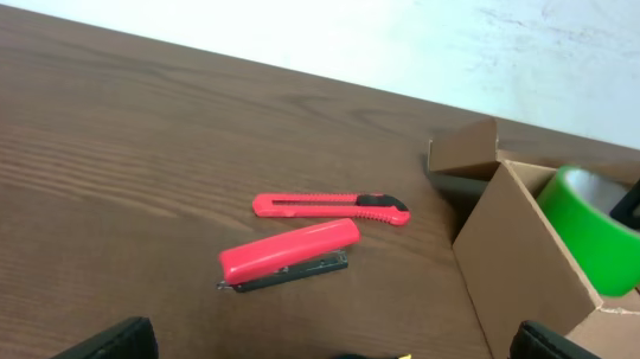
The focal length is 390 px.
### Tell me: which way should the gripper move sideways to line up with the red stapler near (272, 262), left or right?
Left.

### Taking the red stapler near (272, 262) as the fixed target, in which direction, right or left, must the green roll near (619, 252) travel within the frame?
Left.

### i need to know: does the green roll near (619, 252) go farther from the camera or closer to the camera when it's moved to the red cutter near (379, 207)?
Farther.

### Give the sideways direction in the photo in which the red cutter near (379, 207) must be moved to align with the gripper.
Left.

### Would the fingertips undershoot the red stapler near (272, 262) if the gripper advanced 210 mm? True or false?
False.

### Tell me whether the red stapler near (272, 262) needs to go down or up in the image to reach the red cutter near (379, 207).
Up.

